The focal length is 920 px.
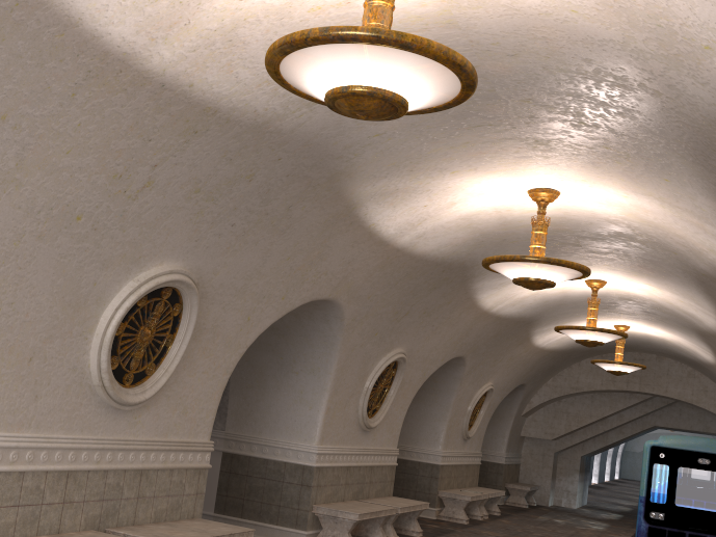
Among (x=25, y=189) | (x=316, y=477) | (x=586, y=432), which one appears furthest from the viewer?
(x=586, y=432)

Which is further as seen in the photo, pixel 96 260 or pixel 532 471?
pixel 532 471

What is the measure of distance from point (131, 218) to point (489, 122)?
2803 mm

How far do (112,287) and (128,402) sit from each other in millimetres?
1038

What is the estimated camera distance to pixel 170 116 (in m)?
5.87

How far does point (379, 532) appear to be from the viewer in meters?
12.1

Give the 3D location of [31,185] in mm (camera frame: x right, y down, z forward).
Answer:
(-1973, -504, 5482)

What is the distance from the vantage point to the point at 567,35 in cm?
536

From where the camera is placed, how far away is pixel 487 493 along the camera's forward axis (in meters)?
17.8

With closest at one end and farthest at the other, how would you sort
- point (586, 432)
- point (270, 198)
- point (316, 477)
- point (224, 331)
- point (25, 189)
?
point (25, 189) < point (270, 198) < point (224, 331) < point (316, 477) < point (586, 432)

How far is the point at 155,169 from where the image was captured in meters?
6.22

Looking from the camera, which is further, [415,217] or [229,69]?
[415,217]

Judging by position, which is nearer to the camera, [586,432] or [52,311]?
[52,311]

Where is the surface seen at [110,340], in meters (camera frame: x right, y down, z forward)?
(-1.84, 0.53, 6.75)

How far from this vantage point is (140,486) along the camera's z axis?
25.0 feet

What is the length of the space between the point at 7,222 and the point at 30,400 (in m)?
1.41

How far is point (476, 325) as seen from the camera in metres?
14.6

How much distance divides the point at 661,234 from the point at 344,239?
3.17m

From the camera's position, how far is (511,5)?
5170mm

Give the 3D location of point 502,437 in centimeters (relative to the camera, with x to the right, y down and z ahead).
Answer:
(347, 409, 2236)

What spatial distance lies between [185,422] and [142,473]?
727mm

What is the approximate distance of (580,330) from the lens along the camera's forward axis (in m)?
13.0

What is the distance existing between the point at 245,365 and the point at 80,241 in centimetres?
565
